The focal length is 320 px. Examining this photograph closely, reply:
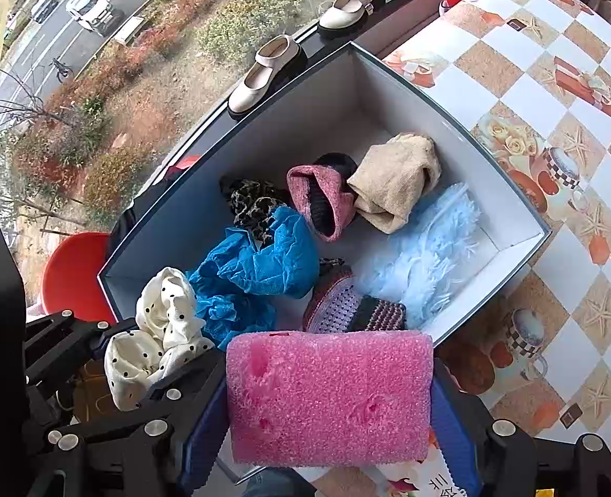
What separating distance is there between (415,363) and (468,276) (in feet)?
0.647

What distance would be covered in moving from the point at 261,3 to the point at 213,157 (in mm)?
2029

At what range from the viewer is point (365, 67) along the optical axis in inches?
9.00

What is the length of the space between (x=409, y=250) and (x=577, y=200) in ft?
0.652

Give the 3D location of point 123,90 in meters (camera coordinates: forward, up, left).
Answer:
(1.820, 1.132, 1.289)

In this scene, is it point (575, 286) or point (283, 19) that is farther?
point (283, 19)

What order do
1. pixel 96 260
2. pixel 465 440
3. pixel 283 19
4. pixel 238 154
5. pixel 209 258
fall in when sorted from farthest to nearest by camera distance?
1. pixel 283 19
2. pixel 96 260
3. pixel 238 154
4. pixel 209 258
5. pixel 465 440

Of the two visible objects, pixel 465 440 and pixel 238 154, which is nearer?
pixel 465 440

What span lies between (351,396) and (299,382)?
17 mm

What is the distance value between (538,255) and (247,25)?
201.3 cm

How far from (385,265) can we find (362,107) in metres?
0.163

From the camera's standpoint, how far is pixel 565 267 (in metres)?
0.236

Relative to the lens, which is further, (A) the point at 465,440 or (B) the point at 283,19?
(B) the point at 283,19

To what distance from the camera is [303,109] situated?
254 mm

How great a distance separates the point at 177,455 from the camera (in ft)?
0.198

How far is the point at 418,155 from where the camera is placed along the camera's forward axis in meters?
0.219

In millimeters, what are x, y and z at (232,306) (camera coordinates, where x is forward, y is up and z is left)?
(222, -40, 52)

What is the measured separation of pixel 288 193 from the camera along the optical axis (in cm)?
28.8

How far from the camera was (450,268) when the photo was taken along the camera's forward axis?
0.234 meters

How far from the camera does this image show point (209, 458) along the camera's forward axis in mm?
72

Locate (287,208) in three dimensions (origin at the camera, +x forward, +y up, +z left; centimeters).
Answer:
(23.8, 2.9, 1.3)

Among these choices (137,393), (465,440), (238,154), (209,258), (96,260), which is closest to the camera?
(465,440)

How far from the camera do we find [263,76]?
705mm
